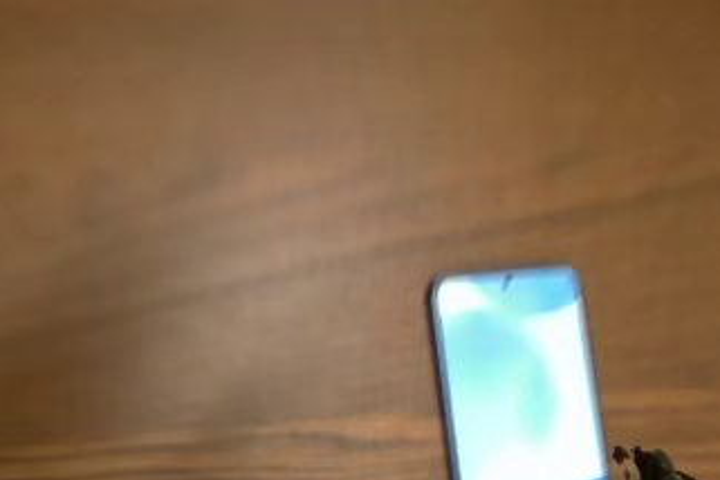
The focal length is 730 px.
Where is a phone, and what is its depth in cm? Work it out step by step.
Position in the image: (512, 330)
Opposite edges: (451, 453), (602, 433)
Apparent size = √((602 − 451)² + (453 − 433)²) = 152 px
True size ≈ 7.5 cm
Depth = focal length × true size / apparent size = 730 × 7.5 / 152 = 36.0 cm
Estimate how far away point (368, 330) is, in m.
0.343
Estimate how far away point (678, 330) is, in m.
0.369
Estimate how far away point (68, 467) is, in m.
0.313
